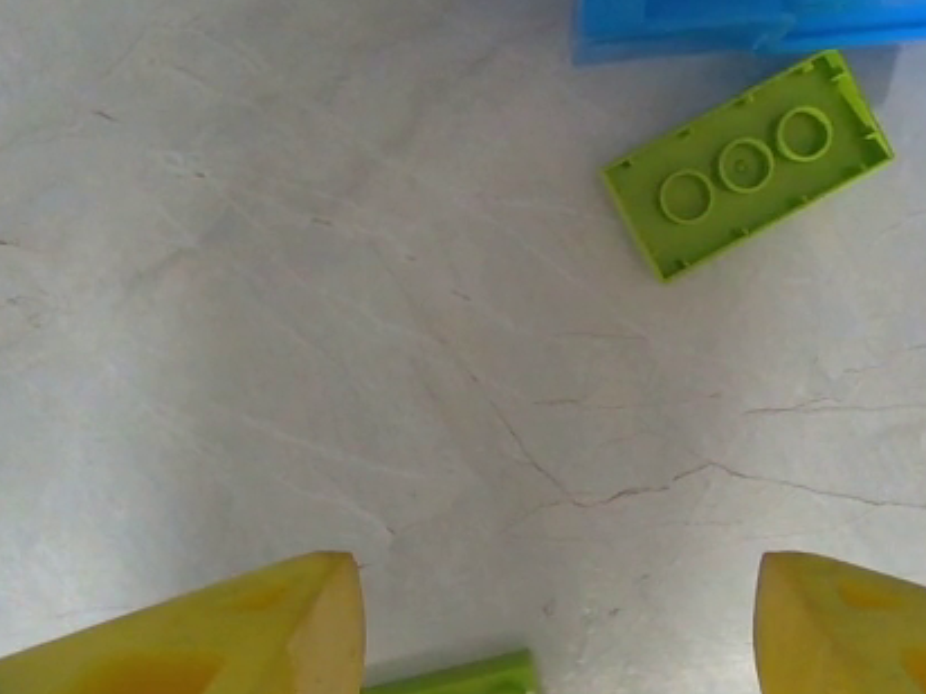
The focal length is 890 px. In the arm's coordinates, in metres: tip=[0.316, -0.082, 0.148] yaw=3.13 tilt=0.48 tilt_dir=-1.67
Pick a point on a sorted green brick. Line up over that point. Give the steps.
Sorted green brick: pixel (801, 135)
Going straight down, the gripper lands at: (532, 418)
Offset right in the image: about 0.065 m
Offset up in the image: about 0.069 m
Image right, in the arm's axes = (cos(yaw), sin(yaw)) = (cos(3.13), sin(3.13)) = (-1.000, 0.012)
Image up, in the arm's axes = (-sin(yaw), cos(yaw)) = (-0.012, -1.000)
Move = offset right * image right + offset up * image up = 0.065 * (-1.000, 0.012) + 0.069 * (-0.012, -1.000) = (-0.066, -0.068) m
Goal = tip + move = (0.316, -0.082) + (-0.066, -0.068) = (0.250, -0.150) m
Distance to move = sqrt((-0.066)^2 + (-0.068)^2) = 0.095 m
Lined up to begin with (within 0.02 m)? 0.095 >= 0.02, so no
